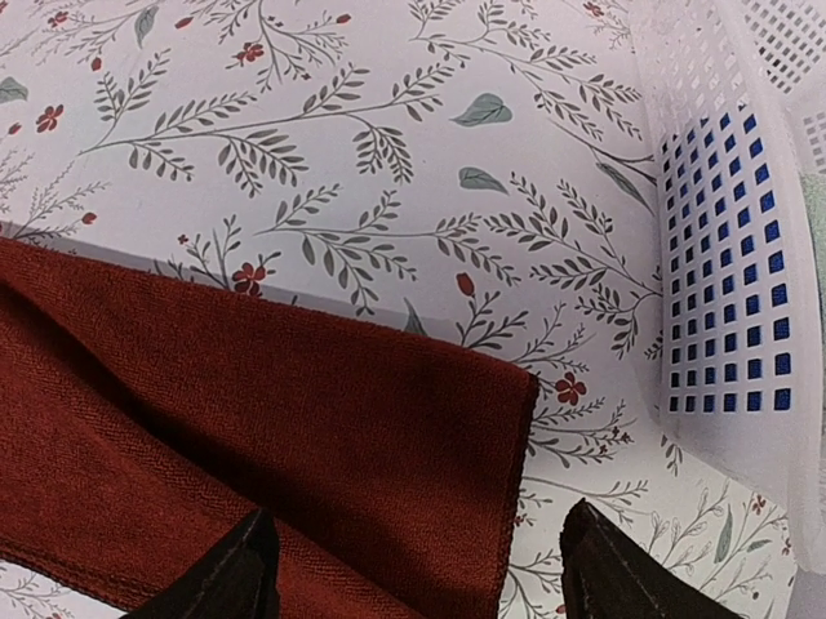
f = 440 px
1. If you had to point to where the towel near (x=171, y=405) is, would you point right or left of centre?
left
2. If you had to point to where the white perforated basket near (x=732, y=70) isn't, would you point right or left of centre?
left
